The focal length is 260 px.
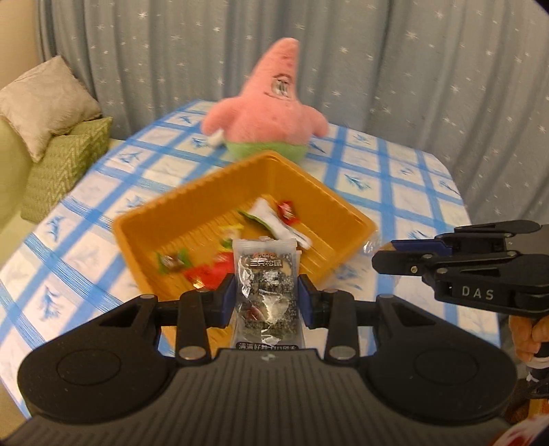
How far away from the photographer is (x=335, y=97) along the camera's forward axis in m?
0.63

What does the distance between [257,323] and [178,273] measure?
8.14 inches

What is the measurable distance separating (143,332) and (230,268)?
222 millimetres

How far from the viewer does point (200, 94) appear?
0.79 m

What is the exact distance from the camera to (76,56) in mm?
762

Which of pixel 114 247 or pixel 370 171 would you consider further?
pixel 370 171

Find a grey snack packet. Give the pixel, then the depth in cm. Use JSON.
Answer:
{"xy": [264, 288], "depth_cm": 14.3}

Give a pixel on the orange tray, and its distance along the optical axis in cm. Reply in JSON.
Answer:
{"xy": [191, 206], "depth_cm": 34.5}

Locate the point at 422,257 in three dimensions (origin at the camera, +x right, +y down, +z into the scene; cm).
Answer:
(10.7, 2.8, 15.4)

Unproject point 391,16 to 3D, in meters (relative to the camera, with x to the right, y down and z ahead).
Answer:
(0.328, -0.532, 0.460)

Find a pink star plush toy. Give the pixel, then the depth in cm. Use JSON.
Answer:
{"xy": [264, 100], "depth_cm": 39.8}

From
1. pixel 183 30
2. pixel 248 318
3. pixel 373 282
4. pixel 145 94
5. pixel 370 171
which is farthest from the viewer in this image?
pixel 145 94

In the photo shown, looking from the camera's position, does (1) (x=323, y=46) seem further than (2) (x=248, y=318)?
Yes

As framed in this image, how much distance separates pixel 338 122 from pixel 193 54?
0.52 m

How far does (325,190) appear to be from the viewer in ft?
1.15

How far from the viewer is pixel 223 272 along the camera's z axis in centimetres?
28.6

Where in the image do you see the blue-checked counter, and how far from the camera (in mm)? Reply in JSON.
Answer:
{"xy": [404, 192], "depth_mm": 475}

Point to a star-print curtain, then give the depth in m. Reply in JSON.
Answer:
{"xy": [412, 68], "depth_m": 0.554}

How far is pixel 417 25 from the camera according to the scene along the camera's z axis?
461 mm

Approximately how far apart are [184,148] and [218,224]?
0.25m

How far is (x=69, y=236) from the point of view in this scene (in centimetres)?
32.8

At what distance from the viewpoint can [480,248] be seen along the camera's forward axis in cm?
15.4
